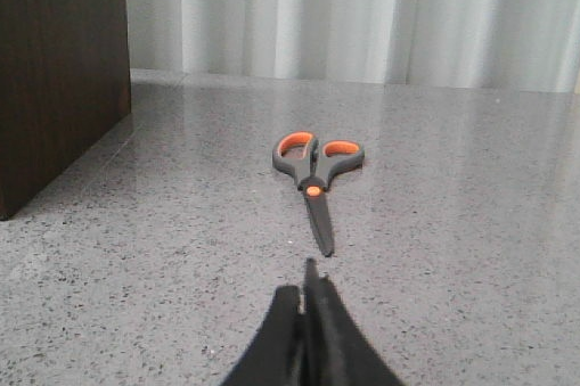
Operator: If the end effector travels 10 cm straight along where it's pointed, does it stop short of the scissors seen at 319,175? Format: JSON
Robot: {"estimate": true}
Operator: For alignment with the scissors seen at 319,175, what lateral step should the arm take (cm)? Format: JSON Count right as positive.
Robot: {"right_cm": 1.2}
